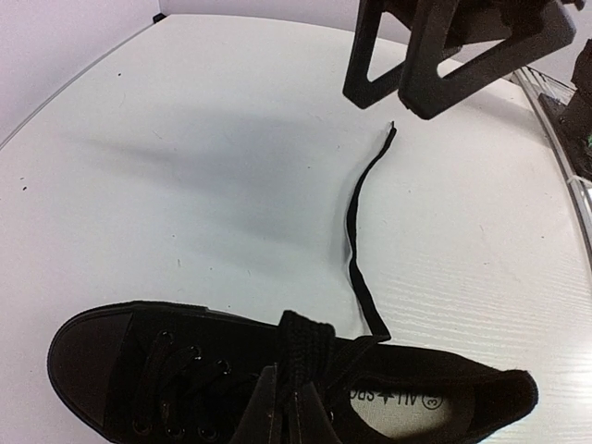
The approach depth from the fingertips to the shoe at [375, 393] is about 3.0 centimetres.
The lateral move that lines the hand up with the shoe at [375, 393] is 4.6 centimetres right.
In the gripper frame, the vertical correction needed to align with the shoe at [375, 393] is 6.3 centimetres down.
